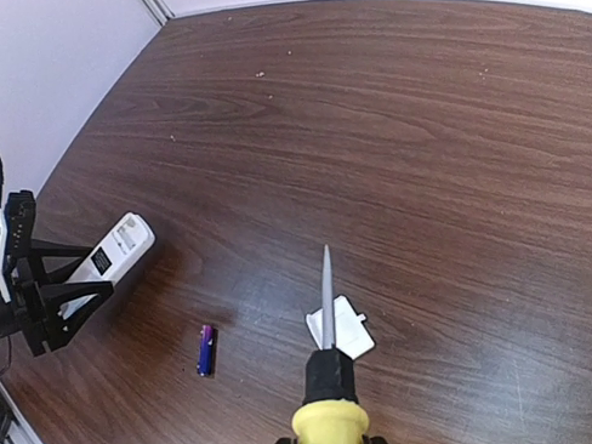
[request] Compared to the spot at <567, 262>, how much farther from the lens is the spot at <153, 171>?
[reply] 0.243 meters
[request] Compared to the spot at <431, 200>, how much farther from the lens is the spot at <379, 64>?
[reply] 0.109 meters
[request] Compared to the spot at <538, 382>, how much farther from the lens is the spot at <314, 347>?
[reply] 0.079 meters
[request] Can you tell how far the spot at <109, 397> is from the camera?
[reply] 0.358 meters
